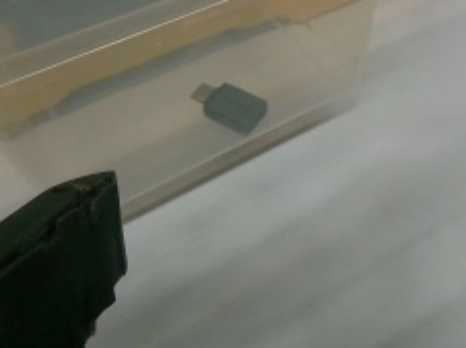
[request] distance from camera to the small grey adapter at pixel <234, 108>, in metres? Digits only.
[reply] 0.149
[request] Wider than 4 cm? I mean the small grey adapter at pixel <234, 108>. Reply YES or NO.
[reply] NO.
